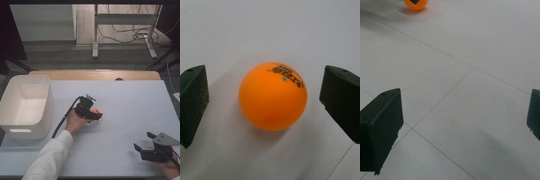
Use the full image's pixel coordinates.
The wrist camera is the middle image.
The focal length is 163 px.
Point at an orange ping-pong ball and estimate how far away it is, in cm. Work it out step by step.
Position in the image: (273, 97)
Edge pixels: (238, 96), (307, 96)
Span in the image = 307 − 238 = 69 px
Actual span ≈ 3.7 cm
Distance = focal length × actual span ÷ span in the image = 163 × 3.7 ÷ 69 = 8.7 cm
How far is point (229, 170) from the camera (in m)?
0.100
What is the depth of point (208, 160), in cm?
10.0
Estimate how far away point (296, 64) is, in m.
0.130
